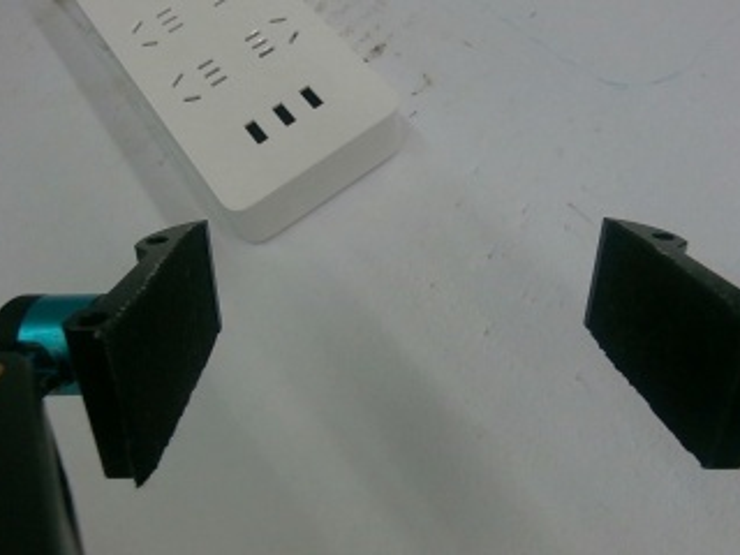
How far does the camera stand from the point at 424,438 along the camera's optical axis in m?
0.187

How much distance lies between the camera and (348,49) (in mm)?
220

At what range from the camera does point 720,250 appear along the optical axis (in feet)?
0.677

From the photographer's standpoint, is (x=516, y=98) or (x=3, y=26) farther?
(x=3, y=26)

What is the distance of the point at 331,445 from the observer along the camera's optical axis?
0.617 feet

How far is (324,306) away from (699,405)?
147 mm

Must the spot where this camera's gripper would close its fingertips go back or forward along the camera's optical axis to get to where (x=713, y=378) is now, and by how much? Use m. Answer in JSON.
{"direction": "back", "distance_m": 0.035}

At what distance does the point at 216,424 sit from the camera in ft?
0.635

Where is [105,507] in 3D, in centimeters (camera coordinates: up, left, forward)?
(-8.6, 9.9, 18.5)

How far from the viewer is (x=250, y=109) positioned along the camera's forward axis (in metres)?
0.212

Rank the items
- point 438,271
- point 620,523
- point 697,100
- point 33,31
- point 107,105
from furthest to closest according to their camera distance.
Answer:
point 33,31
point 107,105
point 697,100
point 438,271
point 620,523

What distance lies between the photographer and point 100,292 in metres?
0.218

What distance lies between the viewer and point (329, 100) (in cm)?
21.0

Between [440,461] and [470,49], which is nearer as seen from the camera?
[440,461]

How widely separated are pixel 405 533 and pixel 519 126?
7.09 inches

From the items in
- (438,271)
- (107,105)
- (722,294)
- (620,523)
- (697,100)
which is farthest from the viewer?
(107,105)

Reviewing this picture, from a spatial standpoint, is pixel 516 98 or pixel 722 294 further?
pixel 516 98

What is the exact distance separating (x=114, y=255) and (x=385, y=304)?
124 mm

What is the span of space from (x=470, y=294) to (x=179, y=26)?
183 millimetres

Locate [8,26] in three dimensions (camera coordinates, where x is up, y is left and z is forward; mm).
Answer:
(144, 208, 283)

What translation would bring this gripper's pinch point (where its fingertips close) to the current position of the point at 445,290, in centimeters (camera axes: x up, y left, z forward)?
(0.1, -2.4, 9.5)

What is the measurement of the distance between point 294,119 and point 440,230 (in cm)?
7.7

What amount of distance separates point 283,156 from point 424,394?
10.9 centimetres

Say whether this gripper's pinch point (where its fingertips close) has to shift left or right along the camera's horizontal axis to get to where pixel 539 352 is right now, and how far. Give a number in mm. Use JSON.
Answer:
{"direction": "right", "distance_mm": 59}

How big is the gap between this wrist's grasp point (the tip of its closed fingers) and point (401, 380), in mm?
90

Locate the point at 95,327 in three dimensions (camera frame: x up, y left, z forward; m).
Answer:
(-0.007, 0.039, 0.071)

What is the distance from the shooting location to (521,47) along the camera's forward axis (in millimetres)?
253
